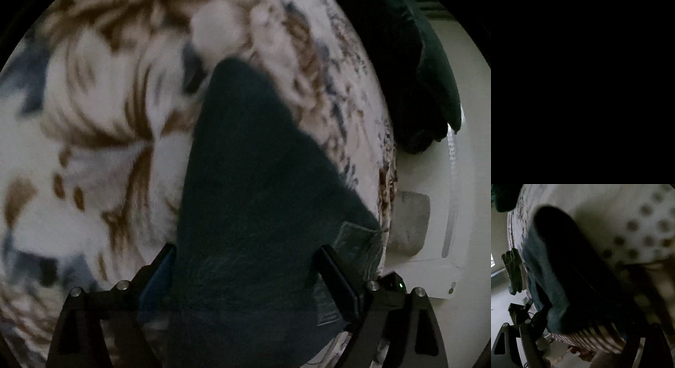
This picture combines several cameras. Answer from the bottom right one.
Prompt: I'd like the distance from the camera to the spot at pixel 511,260.
A: 106.6cm
B: 48.7cm
Response: B

Prompt: Which sits closer to the camera, the spot at pixel 518,255 or the spot at pixel 653,306, in this frame?
A: the spot at pixel 653,306
B: the spot at pixel 518,255
Response: A

Prompt: What's the depth of the spot at pixel 519,277 in this frame?
A: 35.1cm
B: 56.7cm
C: 91.6cm
D: 21.7cm
Response: B

Prompt: Q: distance between the spot at pixel 518,266 and the spot at pixel 516,267?
Response: 1.3cm.

Prompt: What is the depth value of the spot at pixel 516,267?
A: 30.3cm
B: 17.4cm
C: 53.0cm
D: 92.6cm
Response: C

